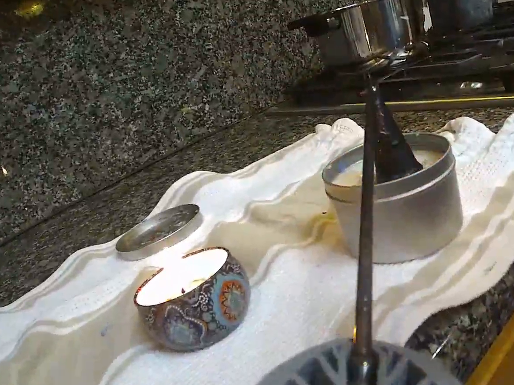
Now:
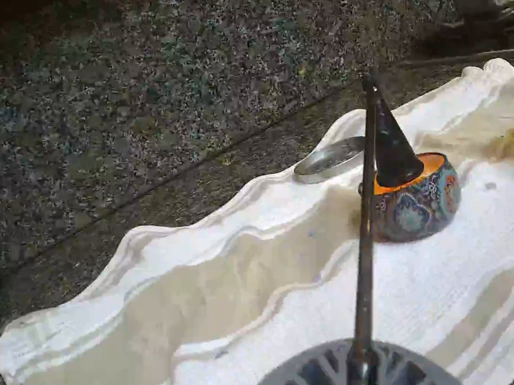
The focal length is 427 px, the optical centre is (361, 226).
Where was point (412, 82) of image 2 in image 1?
[272, 134]
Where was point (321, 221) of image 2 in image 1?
[116, 317]
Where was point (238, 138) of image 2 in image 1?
[88, 192]
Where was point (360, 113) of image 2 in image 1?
[201, 175]
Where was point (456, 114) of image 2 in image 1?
[293, 181]
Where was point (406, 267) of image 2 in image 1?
out of view
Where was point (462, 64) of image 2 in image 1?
[320, 117]
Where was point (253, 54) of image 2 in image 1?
[105, 102]
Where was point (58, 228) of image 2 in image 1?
out of view
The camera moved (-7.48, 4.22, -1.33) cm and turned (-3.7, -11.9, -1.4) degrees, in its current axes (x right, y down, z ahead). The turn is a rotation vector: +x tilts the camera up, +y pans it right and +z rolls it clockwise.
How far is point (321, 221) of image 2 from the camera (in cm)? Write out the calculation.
Same point in image 1: (116, 317)
Lens distortion: too large to triangulate
Estimated depth ≈ 31.7 cm
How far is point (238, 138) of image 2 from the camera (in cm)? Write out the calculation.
Same point in image 1: (88, 192)
Lens distortion: too large to triangulate
Estimated depth ≈ 69.4 cm
